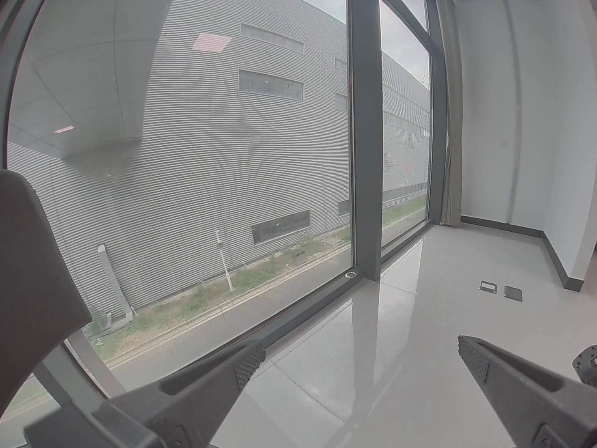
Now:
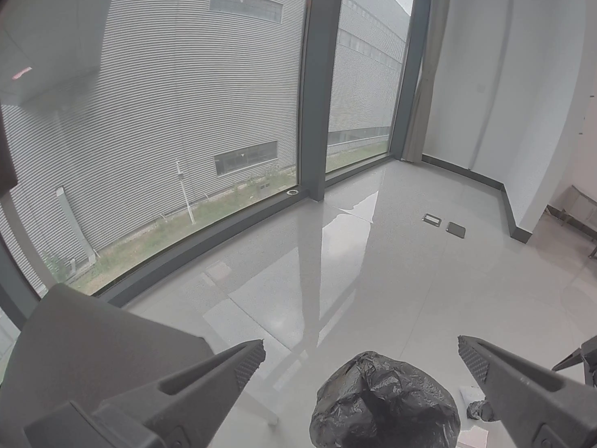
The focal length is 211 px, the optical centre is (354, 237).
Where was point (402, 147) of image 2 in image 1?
[440, 211]
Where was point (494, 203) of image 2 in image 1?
[538, 253]
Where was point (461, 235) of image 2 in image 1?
[519, 298]
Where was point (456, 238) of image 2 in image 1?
[515, 302]
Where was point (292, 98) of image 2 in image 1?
[345, 184]
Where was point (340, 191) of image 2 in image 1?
[393, 267]
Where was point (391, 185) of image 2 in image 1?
[438, 253]
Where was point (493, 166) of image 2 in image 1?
[531, 216]
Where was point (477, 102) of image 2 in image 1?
[503, 155]
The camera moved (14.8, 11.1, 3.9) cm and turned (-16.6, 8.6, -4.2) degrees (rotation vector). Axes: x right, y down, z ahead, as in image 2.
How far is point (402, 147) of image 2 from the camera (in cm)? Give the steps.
Match in image 1: (440, 211)
Lens distortion: small
Corrected for the turn = (440, 211) rotated by (16.6, -8.6, 4.2) degrees = (414, 153)
Shift in x = 414 - 402 = 12 px
Pixels from centre = 414 - 354 = 60 px
Depth = (focal length * move right - pixels from centre * move ahead) / shift = (211 * 14.8 - 60 * 3.9) / 12 = (3122.8 - 234) / 12 = 2888.8 / 12 = 240.7 cm
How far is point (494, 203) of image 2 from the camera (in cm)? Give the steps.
Match in image 1: (538, 253)
Lens distortion: too large to triangulate
Estimated depth: about 183.3 cm
